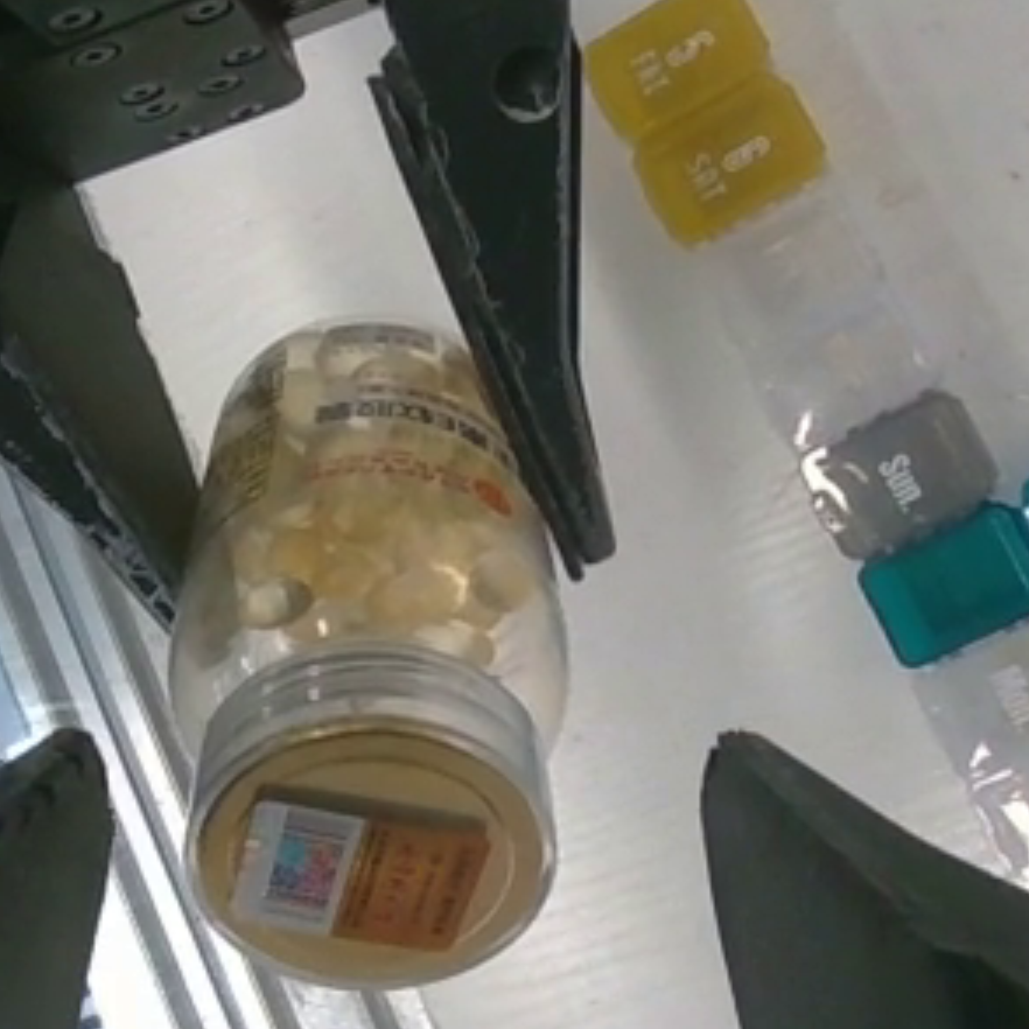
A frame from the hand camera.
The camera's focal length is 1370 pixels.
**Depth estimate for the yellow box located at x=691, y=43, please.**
Roughly 0.329 m

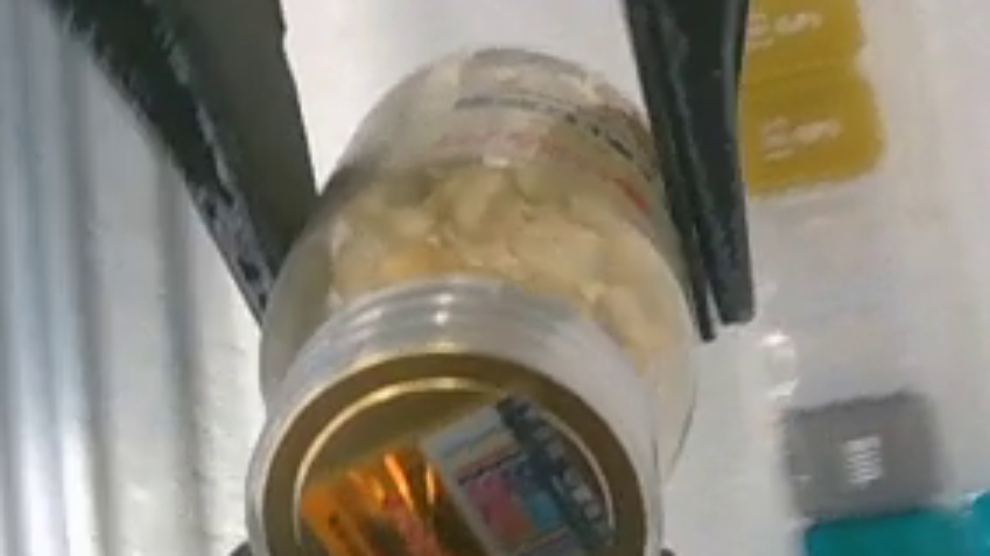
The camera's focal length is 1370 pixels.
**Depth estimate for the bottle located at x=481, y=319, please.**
Roughly 0.123 m

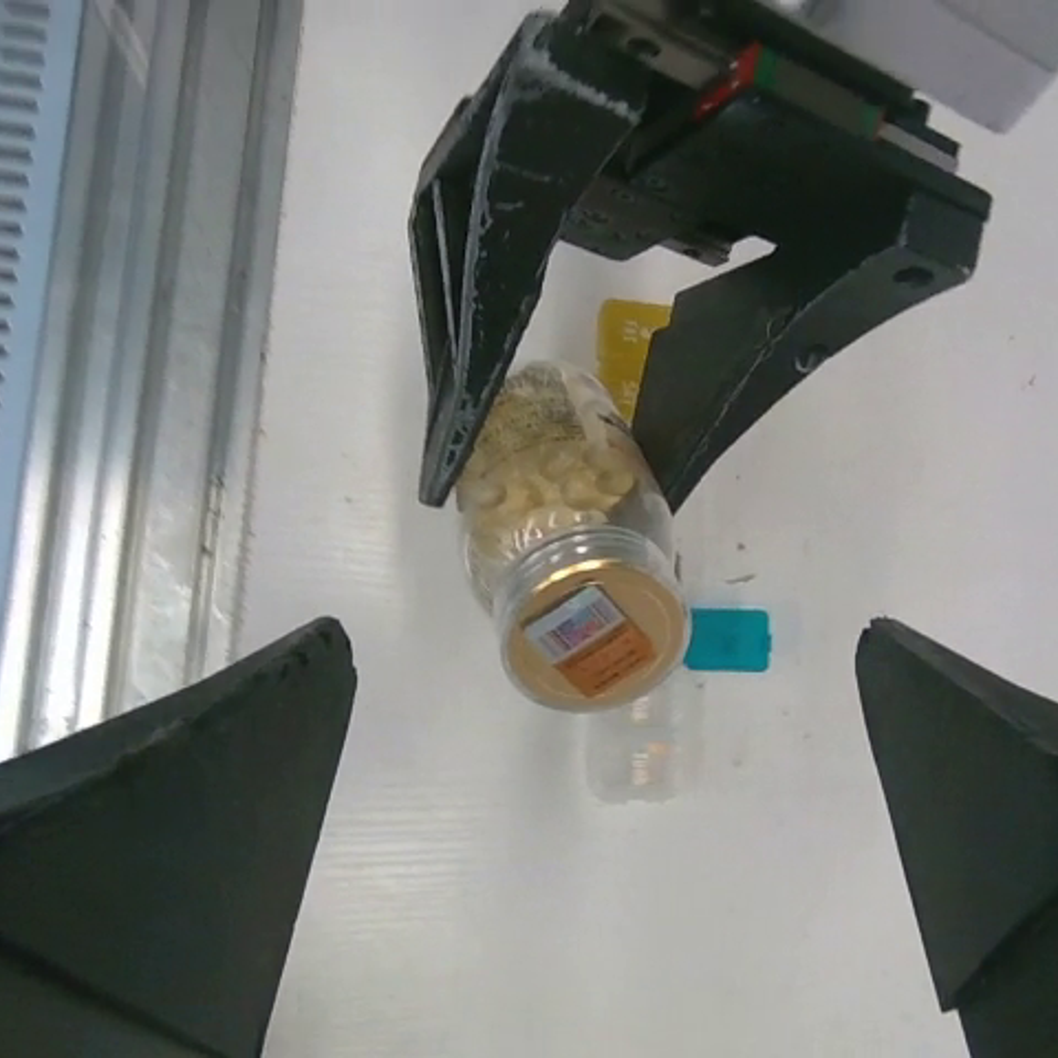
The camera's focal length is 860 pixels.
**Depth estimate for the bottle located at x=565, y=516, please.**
Roughly 0.181 m

